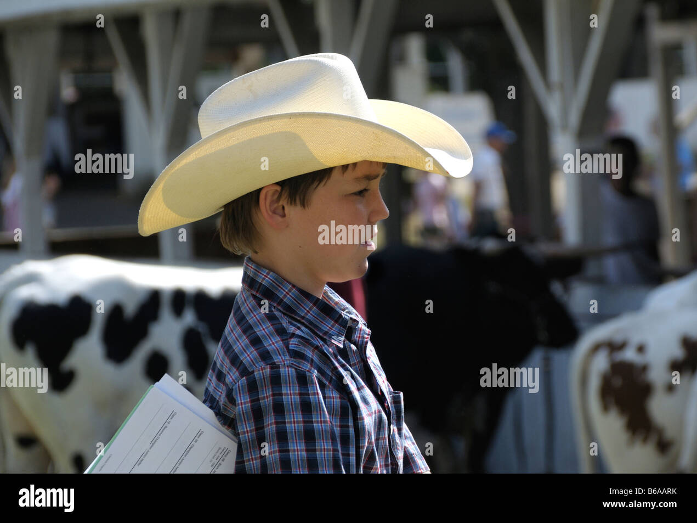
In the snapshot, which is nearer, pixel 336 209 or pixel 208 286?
pixel 336 209

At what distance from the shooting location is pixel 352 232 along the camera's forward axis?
1.26 metres

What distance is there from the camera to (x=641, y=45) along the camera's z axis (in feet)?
44.5

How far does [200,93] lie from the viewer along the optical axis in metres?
16.4

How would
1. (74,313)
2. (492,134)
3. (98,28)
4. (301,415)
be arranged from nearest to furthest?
(301,415) → (74,313) → (98,28) → (492,134)

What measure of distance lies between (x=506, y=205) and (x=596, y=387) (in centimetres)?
581

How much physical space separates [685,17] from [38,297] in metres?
5.22

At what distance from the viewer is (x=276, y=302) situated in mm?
1214

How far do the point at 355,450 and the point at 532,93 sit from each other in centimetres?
644

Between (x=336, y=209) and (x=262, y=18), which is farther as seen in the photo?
(x=262, y=18)

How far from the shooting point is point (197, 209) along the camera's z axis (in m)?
1.38

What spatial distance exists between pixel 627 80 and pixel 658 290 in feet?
42.5

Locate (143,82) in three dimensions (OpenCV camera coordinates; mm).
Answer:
(-1442, -1260, 6018)

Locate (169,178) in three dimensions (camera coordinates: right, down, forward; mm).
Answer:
(-275, -128, 1314)

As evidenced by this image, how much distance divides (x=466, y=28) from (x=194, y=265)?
12.2 ft

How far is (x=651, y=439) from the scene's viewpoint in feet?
10.8

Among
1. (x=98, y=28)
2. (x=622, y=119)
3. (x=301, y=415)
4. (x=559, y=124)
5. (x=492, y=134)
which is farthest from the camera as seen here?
(x=622, y=119)

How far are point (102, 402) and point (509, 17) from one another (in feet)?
9.74

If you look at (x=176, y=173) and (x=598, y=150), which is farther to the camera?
(x=598, y=150)

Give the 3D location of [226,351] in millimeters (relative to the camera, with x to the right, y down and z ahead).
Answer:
(-170, 125, 1189)

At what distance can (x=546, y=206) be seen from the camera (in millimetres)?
7185

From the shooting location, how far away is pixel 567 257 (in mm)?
4376

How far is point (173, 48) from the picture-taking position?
5.53 m
